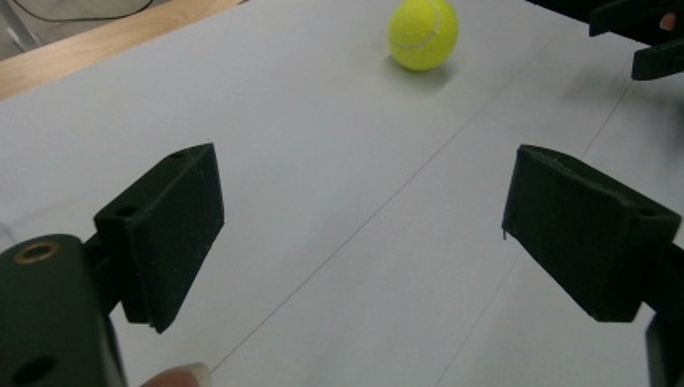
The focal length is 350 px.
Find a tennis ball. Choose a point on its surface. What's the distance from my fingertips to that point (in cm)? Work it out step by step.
Where the fingertips would meet: pixel (357, 178), depth ≈ 10.8 cm
Tennis ball: pixel (423, 21), depth ≈ 30.3 cm
Ahead = object depth − fingertip depth = 30.3 − 10.8 = 19.5 cm
Right of the fingertips ≈ 6.6 cm
Down from the fingertips ≈ -14.5 cm
Straight-line distance = √(ahead² + right² + down²) = √(19.5² + 6.6² + (-14.5)²) = 25.2 cm
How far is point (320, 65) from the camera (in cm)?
34.8
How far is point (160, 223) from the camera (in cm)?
7.1
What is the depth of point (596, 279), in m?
0.072
